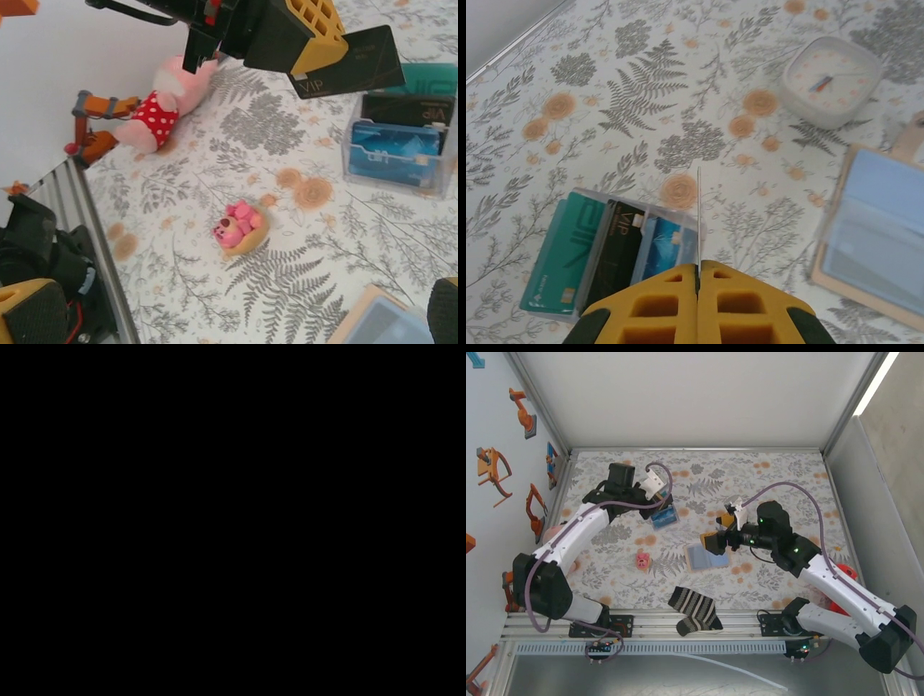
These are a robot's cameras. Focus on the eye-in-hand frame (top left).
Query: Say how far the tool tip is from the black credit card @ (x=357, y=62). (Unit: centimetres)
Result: That's about 21.2 centimetres.
